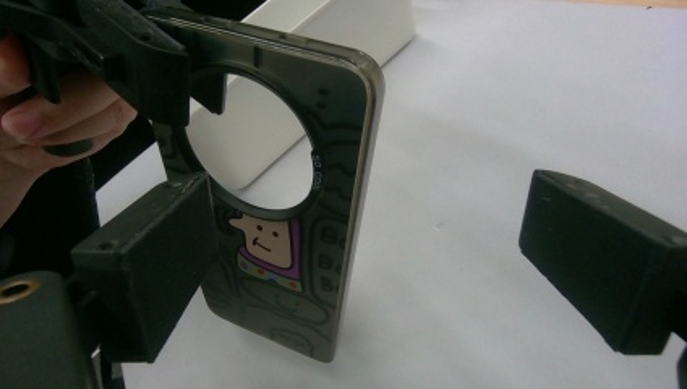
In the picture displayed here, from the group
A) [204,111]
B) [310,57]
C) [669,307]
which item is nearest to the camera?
[669,307]

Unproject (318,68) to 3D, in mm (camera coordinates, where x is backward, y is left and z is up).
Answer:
(-91, 6, 32)

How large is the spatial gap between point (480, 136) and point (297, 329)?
0.195 m

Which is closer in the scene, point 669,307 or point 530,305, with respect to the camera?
point 669,307

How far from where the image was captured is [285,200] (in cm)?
31.4

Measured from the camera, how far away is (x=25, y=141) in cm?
16.4

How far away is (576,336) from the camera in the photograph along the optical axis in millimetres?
172

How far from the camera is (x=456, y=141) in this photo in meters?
0.277

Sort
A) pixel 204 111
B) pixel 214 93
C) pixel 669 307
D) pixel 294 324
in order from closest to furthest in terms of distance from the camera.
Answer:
pixel 669 307, pixel 214 93, pixel 294 324, pixel 204 111

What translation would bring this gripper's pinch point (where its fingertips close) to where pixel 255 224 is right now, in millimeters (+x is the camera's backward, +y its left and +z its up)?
(-23, 43, -5)

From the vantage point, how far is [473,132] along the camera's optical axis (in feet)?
0.906

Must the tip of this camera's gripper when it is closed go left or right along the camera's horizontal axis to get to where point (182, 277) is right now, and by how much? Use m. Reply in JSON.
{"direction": "left", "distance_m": 0.045}

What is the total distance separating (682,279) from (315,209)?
0.090 metres

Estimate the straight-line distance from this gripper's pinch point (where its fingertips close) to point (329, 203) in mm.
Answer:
14

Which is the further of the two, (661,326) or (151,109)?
(151,109)

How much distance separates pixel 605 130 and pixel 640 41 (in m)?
0.094

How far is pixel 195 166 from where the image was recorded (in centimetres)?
13.0

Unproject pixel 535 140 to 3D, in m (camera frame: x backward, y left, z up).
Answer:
(-0.249, -0.137, 0.038)

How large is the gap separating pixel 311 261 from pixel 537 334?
128 millimetres

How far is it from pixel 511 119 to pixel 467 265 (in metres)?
0.126

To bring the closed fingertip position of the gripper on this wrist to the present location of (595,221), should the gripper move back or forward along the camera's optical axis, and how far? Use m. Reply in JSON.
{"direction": "back", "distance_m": 0.039}

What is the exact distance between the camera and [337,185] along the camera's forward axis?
0.357 ft

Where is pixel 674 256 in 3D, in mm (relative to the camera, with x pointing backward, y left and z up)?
(-61, -58, -11)

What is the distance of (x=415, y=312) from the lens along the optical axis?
211mm

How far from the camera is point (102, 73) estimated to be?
9.5 cm

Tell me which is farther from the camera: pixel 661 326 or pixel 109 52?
pixel 109 52
